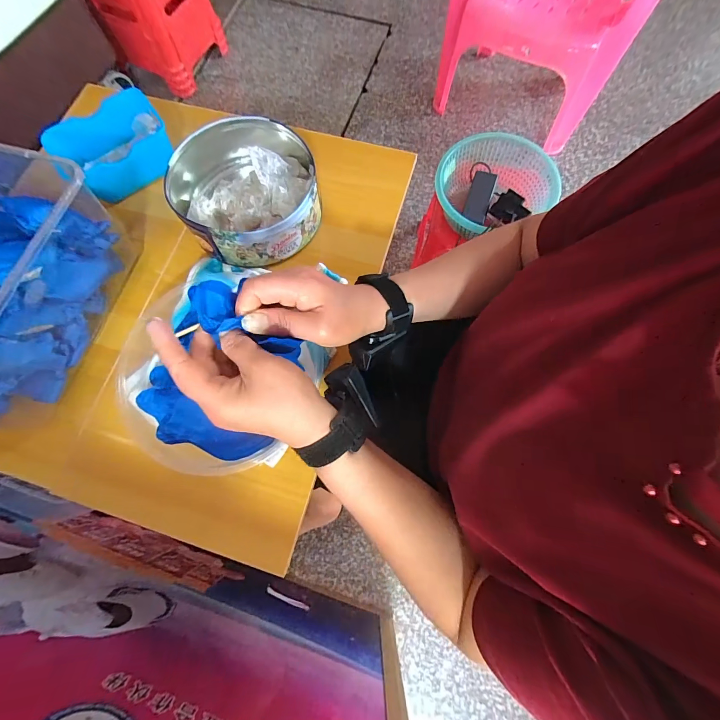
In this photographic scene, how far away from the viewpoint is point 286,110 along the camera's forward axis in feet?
3.65

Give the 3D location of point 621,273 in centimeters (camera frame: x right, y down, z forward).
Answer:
(16.3, -5.5, 21.2)

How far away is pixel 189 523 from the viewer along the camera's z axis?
388 millimetres

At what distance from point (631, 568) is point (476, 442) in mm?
114

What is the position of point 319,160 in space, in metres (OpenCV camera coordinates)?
(-0.062, -0.302, 0.511)

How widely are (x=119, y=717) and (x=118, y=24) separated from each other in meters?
1.52

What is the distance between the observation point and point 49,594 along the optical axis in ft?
1.57

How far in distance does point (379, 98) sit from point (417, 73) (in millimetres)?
160

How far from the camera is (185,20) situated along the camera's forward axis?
1.02 meters

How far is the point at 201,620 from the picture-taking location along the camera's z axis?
540 millimetres

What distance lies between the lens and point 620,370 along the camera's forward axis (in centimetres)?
20.4

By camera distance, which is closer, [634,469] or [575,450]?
[634,469]

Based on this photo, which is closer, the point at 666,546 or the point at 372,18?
the point at 666,546

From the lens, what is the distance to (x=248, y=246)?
0.43 meters

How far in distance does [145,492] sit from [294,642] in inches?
14.59

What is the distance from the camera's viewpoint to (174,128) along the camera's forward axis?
22.04 inches

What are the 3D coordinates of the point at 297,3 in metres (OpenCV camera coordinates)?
(-0.223, -1.266, 1.186)

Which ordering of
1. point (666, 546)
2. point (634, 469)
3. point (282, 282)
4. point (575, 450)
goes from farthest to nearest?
point (282, 282)
point (575, 450)
point (634, 469)
point (666, 546)

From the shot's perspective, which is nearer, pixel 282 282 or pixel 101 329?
pixel 282 282

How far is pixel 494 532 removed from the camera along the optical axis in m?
0.24

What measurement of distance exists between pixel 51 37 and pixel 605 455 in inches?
56.94

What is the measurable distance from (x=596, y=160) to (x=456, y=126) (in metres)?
0.44

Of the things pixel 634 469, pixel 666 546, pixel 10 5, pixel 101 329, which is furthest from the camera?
pixel 10 5
